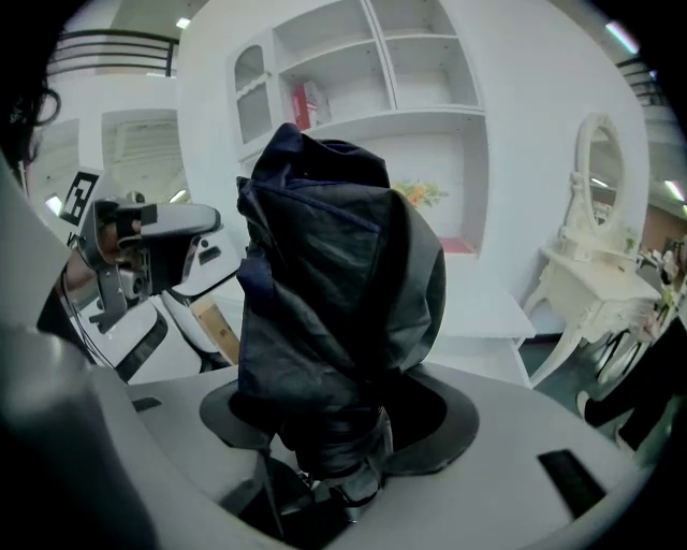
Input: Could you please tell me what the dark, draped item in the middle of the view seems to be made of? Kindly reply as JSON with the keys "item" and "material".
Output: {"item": "dark draped item", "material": "fabric"}
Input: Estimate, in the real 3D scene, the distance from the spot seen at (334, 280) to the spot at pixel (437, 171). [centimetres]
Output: 82.1 cm
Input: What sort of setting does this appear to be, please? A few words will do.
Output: An indoor room with white furniture
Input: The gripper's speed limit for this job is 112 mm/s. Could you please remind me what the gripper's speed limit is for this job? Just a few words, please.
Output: 112 mm/s
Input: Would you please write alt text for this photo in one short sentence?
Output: A fisheye view of a gripper with a dark, folded item in front of white furniture.
